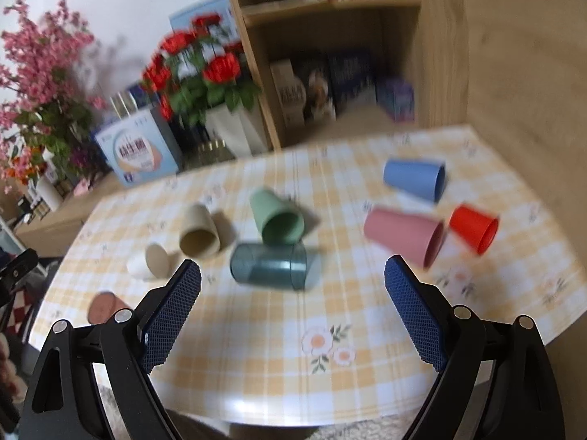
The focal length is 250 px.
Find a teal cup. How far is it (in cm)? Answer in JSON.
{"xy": [261, 265], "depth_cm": 31.8}
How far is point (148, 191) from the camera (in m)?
0.69
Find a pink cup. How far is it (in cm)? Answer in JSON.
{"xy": [414, 237], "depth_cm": 29.0}
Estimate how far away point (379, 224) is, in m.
0.34
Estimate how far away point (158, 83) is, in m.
0.47
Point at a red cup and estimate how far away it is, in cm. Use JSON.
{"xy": [475, 226], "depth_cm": 28.2}
